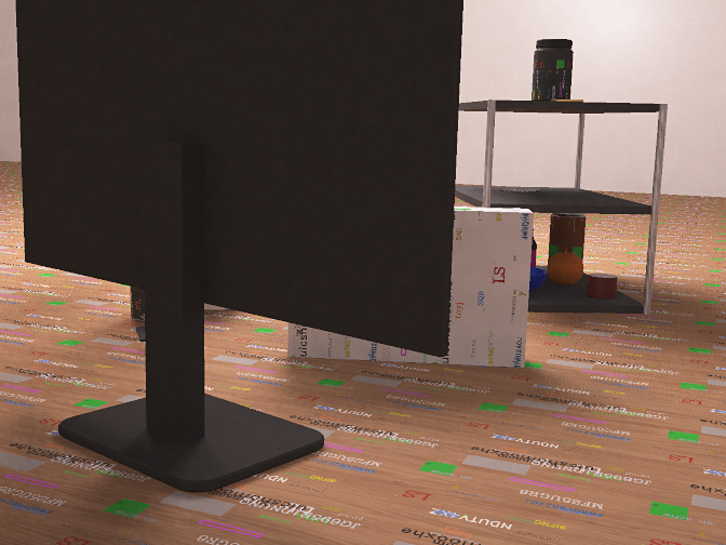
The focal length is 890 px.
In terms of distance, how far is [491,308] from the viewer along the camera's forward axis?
44.29 inches

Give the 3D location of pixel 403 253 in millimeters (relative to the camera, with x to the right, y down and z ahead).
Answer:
(30, -14, 655)

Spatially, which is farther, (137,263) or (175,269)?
(137,263)

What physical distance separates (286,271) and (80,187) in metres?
0.303

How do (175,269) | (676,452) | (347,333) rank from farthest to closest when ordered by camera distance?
1. (676,452)
2. (175,269)
3. (347,333)

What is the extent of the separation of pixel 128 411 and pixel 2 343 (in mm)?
379

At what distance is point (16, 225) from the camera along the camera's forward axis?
2.419 metres

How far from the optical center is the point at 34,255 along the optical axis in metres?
0.987

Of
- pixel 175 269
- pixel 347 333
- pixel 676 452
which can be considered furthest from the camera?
pixel 676 452

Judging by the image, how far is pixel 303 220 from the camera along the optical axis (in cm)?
71.6

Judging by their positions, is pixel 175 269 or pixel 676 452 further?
pixel 676 452

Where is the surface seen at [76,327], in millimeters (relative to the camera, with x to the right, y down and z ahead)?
(-414, 79, 1278)

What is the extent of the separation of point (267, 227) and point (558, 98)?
38.42 inches

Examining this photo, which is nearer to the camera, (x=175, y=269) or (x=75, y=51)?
(x=175, y=269)

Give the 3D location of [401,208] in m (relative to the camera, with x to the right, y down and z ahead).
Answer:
(0.028, -0.047, 0.652)

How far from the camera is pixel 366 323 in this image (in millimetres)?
685

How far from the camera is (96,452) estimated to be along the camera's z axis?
80.3 cm

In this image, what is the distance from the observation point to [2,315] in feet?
4.393

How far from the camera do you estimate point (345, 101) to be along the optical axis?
26.55 inches

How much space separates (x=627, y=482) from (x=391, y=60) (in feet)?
1.364

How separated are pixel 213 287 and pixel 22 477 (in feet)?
0.746

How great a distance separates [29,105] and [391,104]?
1.629ft

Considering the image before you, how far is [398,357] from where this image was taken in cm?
114.3
